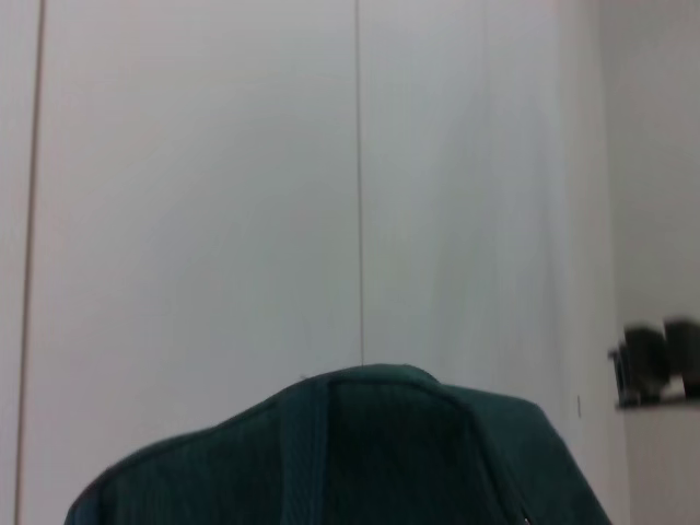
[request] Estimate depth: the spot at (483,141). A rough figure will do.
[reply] about 102cm
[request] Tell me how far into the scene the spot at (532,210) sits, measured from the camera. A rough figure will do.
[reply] about 117cm
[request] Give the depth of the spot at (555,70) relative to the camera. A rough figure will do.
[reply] about 135cm
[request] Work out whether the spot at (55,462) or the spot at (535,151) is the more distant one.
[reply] the spot at (535,151)
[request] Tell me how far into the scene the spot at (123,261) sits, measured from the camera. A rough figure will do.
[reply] about 48cm
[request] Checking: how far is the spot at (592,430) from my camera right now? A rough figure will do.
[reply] about 134cm
